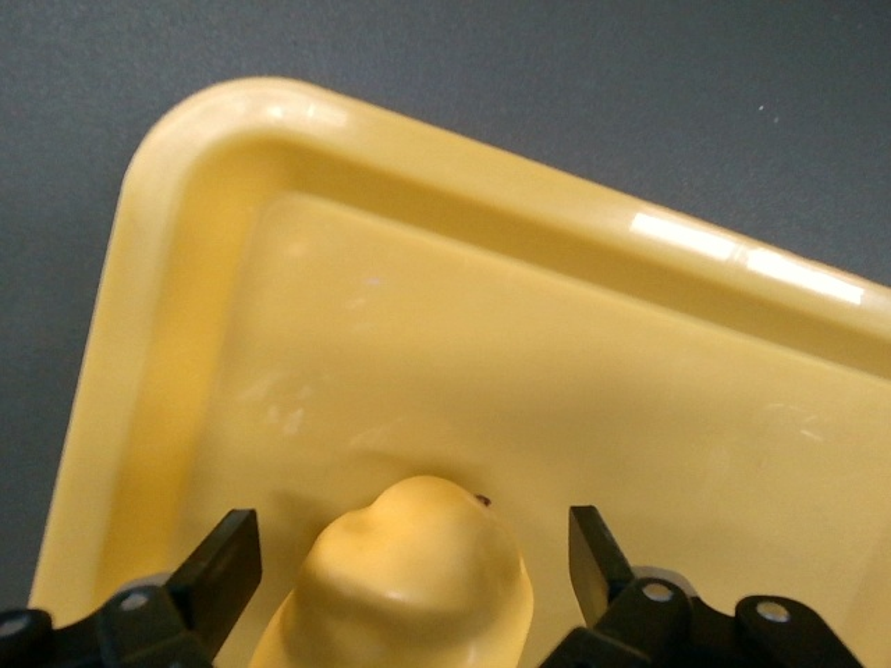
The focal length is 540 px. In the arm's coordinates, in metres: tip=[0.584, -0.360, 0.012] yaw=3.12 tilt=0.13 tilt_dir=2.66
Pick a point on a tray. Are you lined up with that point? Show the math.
Tray: at (354, 298)
Where the gripper would land: (415, 543)
Gap right in the image ~ -0.017 m
Gap up in the image ~ 0.075 m
Image right, in the arm's axes = (cos(yaw), sin(yaw)) = (cos(3.12), sin(3.12)) = (-1.000, 0.022)
Image up, in the arm's axes = (-sin(yaw), cos(yaw)) = (-0.022, -1.000)
Move = gap right * image right + gap up * image up = -0.017 * (-1.000, 0.022) + 0.075 * (-0.022, -1.000) = (0.015, -0.075) m
New position = tip + move = (0.584, -0.360) + (0.015, -0.075) = (0.599, -0.435) m
Distance to move = sqrt(0.015**2 + (-0.075)**2) = 0.076 m
Lined up (within 0.02 m)? 0.076 >= 0.02, so no
